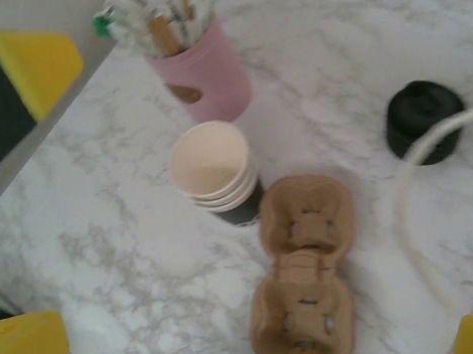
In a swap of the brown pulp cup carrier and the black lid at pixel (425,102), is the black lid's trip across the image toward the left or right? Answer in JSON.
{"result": "left"}
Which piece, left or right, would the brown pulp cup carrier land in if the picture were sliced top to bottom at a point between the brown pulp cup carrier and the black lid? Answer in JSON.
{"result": "left"}
